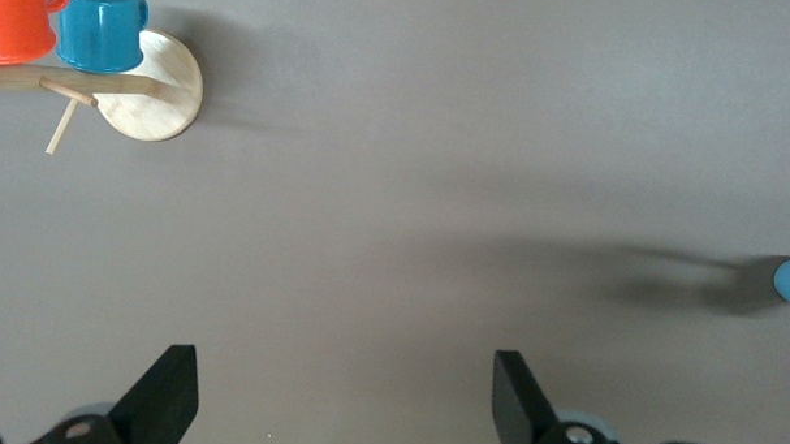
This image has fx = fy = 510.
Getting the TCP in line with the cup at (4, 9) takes 233 millimetres to the left and 163 millimetres up.
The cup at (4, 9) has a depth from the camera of 326 millimetres.
